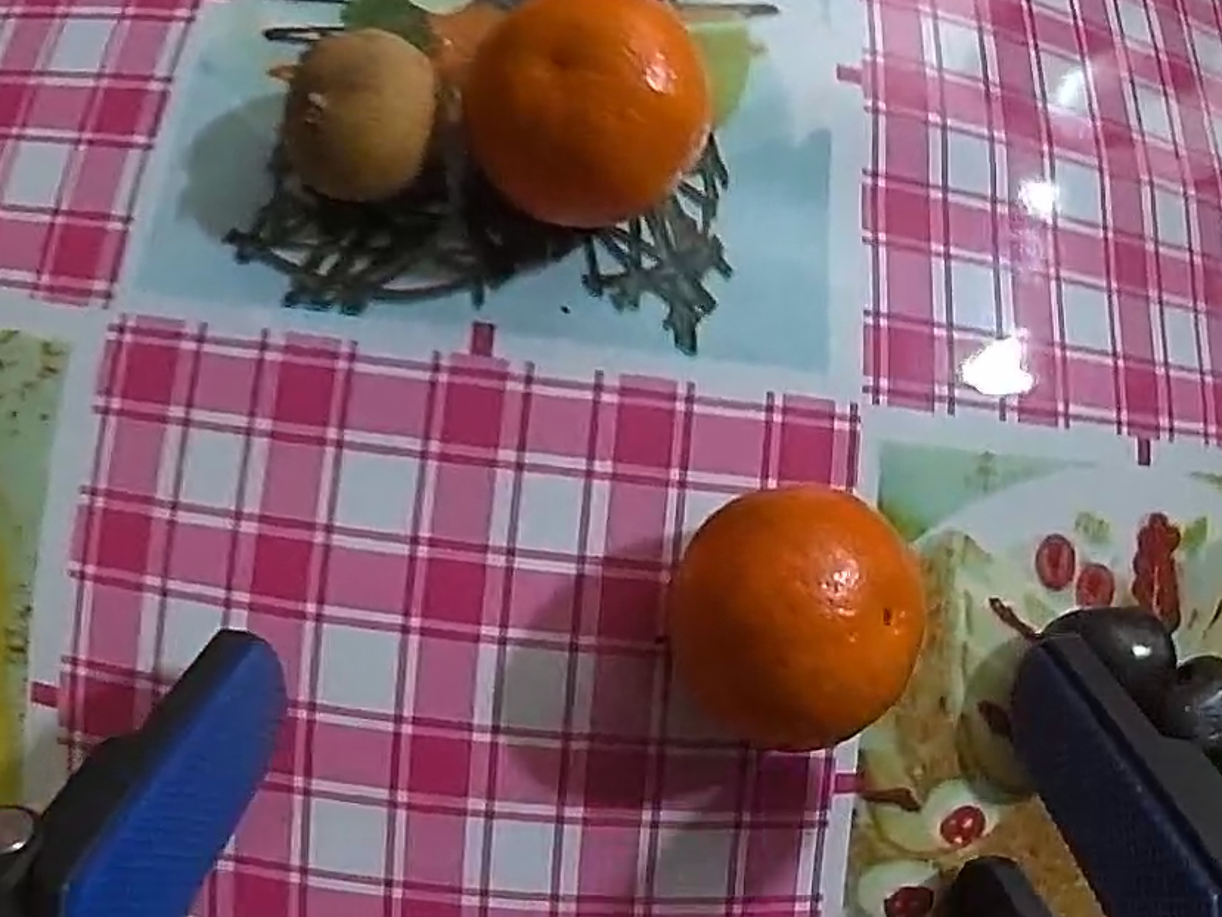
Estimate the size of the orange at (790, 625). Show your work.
Real size: about 3.5 cm
Opposite edges: (737, 733), (855, 496)
Apparent size = sqrt((855 - 737)^2 + (733 - 496)^2) = 265 px
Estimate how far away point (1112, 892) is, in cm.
7.7
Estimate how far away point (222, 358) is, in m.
0.129
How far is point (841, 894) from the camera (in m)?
0.127
